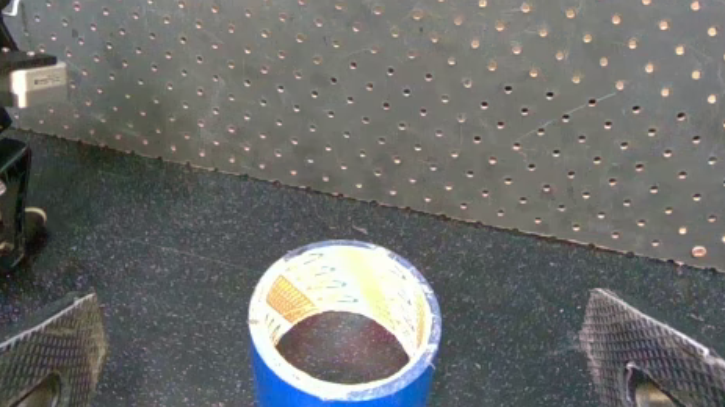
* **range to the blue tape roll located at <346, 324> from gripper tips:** 0.206m
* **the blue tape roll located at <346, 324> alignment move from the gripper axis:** 0.002m left, 0.156m down
